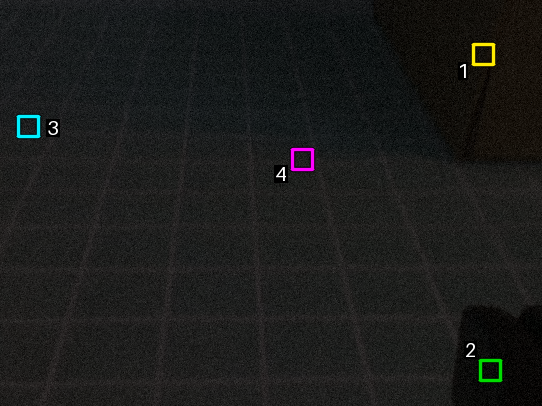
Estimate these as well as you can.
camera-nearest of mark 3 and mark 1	Mark 1.
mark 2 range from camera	9.3 cm.
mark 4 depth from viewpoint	44.0 cm.
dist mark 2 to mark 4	35.2 cm.
